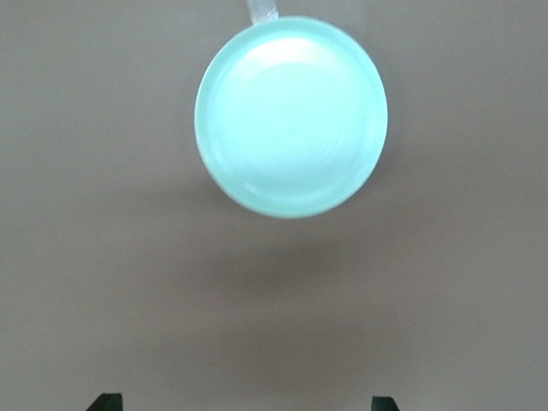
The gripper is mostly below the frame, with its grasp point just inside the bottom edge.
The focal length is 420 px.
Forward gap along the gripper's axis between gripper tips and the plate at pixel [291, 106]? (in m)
0.255 meters

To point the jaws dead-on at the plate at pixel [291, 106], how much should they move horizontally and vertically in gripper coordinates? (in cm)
2.6 centimeters right; 17.5 centimeters up

